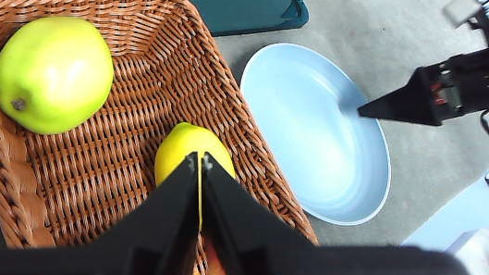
Q1. Forward distance along the gripper's pointing direction, fingertips to the basket @ (110,164)? I need it in mm.
A1. approx. 160 millimetres

Q2. How far apart sideways are the gripper tips and the basket @ (110,164), and in what direction? I need it in mm.
A2. left by 68 millimetres

